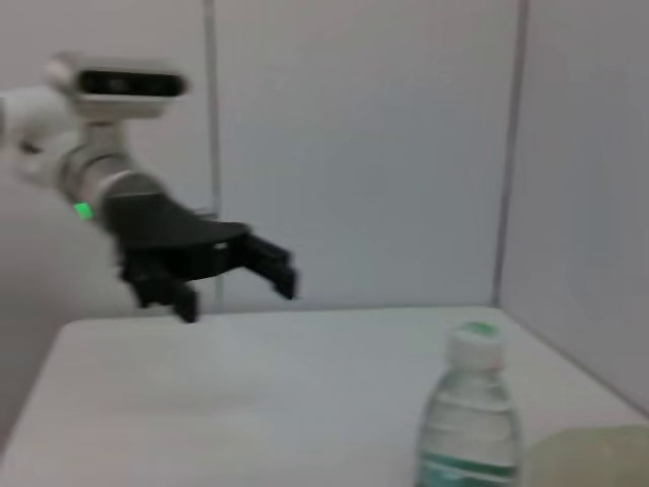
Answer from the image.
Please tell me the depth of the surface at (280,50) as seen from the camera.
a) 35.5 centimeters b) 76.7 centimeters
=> b)
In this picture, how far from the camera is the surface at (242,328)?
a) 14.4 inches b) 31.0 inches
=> b)
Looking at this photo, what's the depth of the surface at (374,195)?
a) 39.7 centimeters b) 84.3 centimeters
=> b)
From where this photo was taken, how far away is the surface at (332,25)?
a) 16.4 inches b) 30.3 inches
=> b)
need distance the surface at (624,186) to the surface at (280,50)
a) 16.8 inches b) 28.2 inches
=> a)
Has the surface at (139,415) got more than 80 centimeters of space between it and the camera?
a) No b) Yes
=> a)
